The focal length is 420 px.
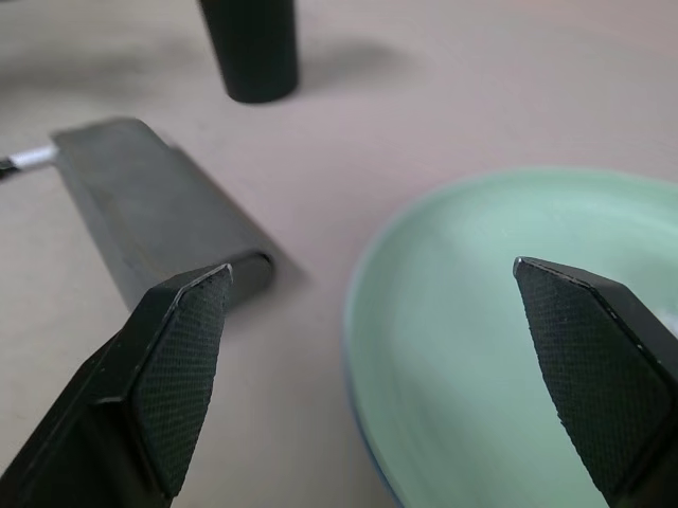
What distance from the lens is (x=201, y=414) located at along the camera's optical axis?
0.267ft

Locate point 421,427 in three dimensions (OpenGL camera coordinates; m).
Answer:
(0.029, -0.057, -0.137)

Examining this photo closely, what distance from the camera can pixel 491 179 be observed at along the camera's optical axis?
20.6cm

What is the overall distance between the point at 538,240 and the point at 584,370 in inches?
5.36

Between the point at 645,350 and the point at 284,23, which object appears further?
the point at 284,23

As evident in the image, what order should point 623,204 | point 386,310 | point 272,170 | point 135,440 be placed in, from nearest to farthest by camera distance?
point 135,440 < point 386,310 < point 623,204 < point 272,170

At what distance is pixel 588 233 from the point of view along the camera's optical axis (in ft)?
0.65

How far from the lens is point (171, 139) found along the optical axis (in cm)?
30.4

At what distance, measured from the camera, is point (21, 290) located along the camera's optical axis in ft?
0.71

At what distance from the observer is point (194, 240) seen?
0.623 ft

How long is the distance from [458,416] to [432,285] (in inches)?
2.19

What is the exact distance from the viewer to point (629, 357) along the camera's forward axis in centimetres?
6.3

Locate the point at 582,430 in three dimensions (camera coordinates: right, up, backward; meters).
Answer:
(0.045, -0.032, -0.074)

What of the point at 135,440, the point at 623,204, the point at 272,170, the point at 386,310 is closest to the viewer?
the point at 135,440

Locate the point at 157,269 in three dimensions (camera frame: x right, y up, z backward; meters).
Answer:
(-0.075, -0.007, -0.178)

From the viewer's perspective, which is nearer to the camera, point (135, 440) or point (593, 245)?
point (135, 440)

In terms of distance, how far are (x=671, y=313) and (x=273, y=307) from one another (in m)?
0.17

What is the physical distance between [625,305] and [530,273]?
0.03 metres

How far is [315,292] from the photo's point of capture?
0.644 feet

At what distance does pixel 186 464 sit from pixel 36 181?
0.28 metres

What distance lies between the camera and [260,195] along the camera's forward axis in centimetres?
25.0

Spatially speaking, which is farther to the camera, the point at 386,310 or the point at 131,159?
the point at 131,159

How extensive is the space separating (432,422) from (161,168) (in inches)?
7.45
